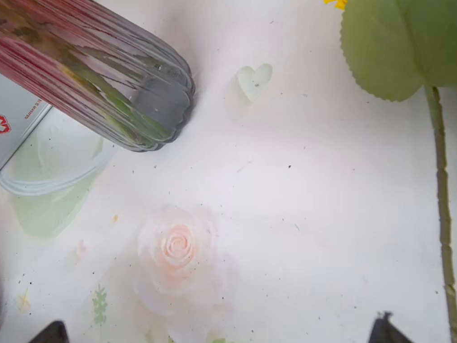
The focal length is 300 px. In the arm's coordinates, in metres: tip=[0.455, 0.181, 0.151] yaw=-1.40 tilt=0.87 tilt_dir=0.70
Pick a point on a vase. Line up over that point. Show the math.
Vase: pixel (55, 56)
Where the gripper would land: (322, 285)
Offset right in the image ≈ -0.128 m
Offset up in the image ≈ 0.135 m
Image right, in the arm's axes = (cos(yaw), sin(yaw)) = (cos(-1.40), sin(-1.40)) = (0.170, -0.985)
Image up, in the arm's axes = (-sin(yaw), cos(yaw)) = (0.985, 0.170)
Move = offset right * image right + offset up * image up = -0.128 * (0.170, -0.985) + 0.135 * (0.985, 0.170) = (0.111, 0.149) m
Goal = tip + move = (0.455, 0.181) + (0.111, 0.149) = (0.566, 0.330) m
Distance to move = sqrt(0.111^2 + 0.149^2) = 0.186 m
Lined up already (within 0.02 m)? 0.186 >= 0.02, so no
